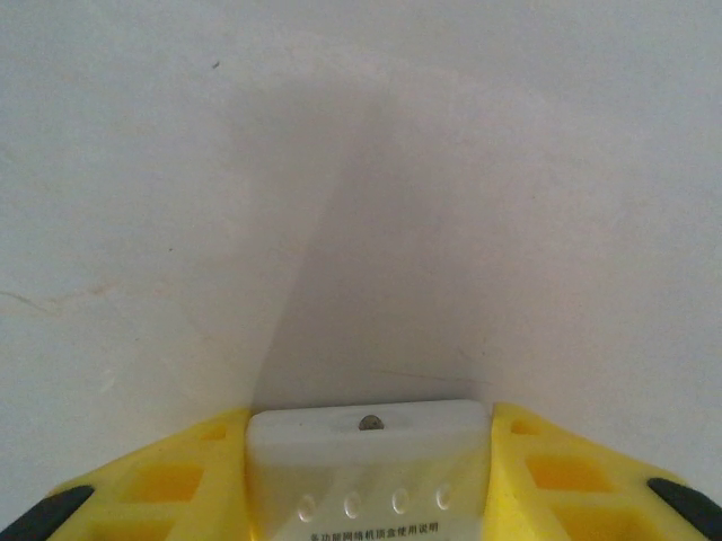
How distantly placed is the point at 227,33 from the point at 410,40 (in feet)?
0.10

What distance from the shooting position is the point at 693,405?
0.341ft

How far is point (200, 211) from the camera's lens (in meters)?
0.08

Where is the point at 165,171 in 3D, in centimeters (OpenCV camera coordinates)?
(-3.4, -1.7, 7.7)

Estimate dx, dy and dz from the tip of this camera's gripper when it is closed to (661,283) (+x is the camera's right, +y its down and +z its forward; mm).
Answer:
(63, -32, 1)

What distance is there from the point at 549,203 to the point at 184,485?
81 millimetres

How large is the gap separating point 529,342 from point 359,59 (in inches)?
2.59

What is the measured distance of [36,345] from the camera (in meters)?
0.08

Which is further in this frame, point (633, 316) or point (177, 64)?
point (633, 316)

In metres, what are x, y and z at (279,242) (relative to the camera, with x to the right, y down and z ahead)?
(-0.015, -0.005, 0.083)

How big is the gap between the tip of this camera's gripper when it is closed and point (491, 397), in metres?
0.03

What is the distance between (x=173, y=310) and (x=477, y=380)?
6.4 centimetres

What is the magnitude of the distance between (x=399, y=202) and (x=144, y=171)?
46 millimetres

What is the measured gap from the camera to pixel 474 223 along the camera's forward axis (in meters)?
0.09

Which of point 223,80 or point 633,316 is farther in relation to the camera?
point 633,316

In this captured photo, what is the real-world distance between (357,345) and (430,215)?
0.03m

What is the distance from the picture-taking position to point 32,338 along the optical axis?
8.3 cm

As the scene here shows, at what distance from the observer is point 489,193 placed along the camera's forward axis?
0.09 meters

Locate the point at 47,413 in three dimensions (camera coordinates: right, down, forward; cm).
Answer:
(-6.2, 2.9, 8.7)

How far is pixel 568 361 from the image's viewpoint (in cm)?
9.7

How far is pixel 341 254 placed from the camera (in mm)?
85

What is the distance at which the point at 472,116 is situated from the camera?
8.0 cm

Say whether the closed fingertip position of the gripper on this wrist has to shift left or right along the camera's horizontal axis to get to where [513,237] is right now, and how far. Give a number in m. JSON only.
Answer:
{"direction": "right", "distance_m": 0.029}
